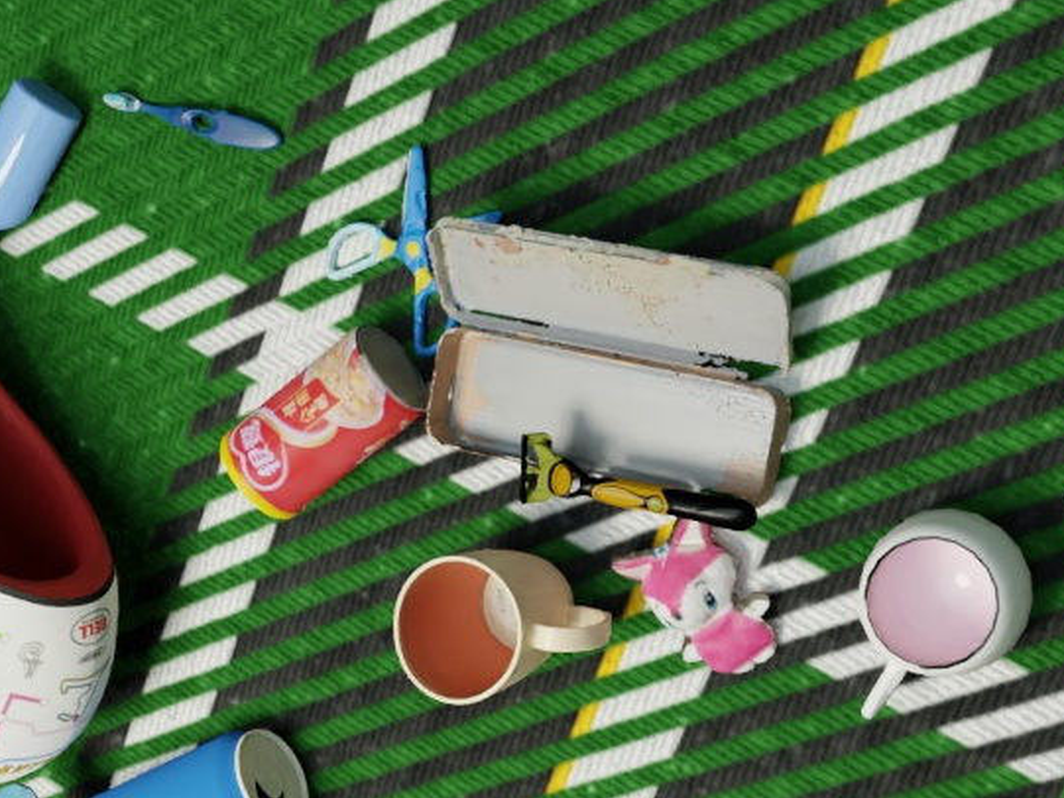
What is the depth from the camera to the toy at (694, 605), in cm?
104.2
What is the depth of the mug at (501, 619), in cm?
105.8
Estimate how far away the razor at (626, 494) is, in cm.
102.5
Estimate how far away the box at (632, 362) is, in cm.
103.4
